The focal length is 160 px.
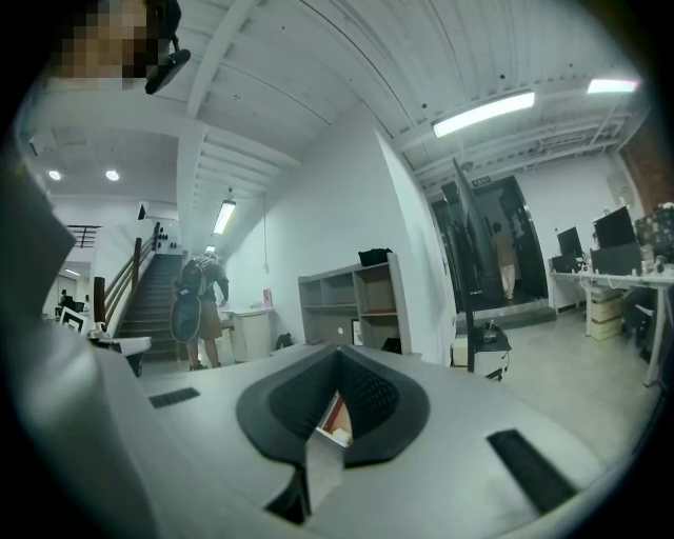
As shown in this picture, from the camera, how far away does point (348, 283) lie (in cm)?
118.2

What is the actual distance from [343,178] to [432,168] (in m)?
1.656

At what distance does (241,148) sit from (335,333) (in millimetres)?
2244

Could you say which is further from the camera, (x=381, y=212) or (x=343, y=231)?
(x=343, y=231)

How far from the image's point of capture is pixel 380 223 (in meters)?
1.002

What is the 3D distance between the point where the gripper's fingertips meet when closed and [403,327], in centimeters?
82.7

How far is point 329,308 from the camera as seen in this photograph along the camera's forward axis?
131.0 centimetres

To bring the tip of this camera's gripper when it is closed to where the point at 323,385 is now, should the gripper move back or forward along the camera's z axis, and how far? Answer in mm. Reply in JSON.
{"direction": "back", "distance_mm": 20}

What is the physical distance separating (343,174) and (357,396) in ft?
4.633

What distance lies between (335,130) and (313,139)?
35.1cm

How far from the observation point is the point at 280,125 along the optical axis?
1263 mm

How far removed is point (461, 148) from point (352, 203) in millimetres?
1836

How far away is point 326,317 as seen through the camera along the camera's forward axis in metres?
1.322

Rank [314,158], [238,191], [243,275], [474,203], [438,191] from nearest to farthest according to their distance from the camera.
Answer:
[474,203] < [314,158] < [238,191] < [438,191] < [243,275]

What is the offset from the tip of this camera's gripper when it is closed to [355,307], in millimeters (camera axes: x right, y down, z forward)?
(121, 261, 1030)

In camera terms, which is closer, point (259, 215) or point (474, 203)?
point (474, 203)

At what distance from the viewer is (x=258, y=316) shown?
1532 millimetres

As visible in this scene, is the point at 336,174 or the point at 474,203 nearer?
the point at 474,203

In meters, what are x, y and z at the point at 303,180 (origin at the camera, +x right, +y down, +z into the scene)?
(-0.396, -0.930, 1.592)

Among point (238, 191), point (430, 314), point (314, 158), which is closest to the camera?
point (430, 314)

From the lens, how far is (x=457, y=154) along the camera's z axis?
1586 mm

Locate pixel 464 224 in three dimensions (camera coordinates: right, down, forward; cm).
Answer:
(86.2, -28.0, 90.9)

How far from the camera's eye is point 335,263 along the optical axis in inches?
49.55

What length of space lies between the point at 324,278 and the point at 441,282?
1292mm

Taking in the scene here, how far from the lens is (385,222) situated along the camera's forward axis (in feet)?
3.203

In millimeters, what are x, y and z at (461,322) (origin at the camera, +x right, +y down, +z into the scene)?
(2353, 1111, 2520)

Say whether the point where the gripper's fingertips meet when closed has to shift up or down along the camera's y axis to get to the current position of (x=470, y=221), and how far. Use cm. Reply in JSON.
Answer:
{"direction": "up", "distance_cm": 28.9}
